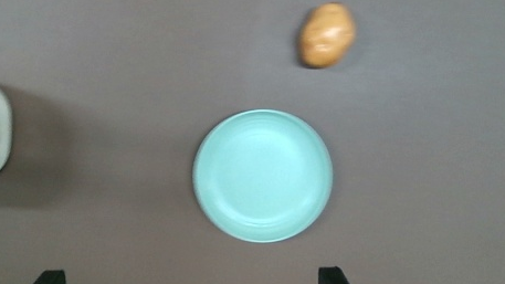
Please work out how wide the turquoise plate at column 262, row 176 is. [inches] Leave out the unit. 7.9
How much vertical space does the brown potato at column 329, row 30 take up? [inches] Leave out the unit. 1.9
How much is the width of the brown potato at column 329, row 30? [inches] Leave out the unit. 2.7
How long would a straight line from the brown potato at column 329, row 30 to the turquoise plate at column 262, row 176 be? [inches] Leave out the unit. 9.2
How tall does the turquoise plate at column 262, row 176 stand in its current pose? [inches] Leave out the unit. 0.7
